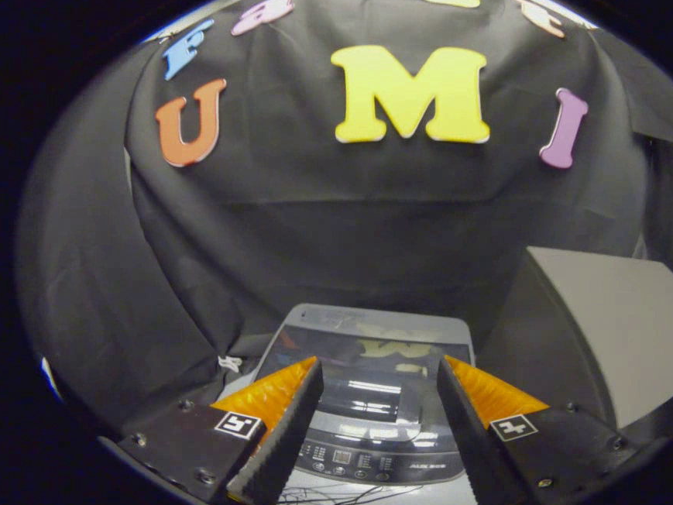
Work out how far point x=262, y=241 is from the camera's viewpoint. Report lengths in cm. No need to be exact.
43
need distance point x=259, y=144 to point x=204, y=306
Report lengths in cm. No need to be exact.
40
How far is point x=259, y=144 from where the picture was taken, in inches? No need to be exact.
13
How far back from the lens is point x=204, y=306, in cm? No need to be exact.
50
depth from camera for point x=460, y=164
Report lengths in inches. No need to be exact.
12
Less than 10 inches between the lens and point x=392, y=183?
No
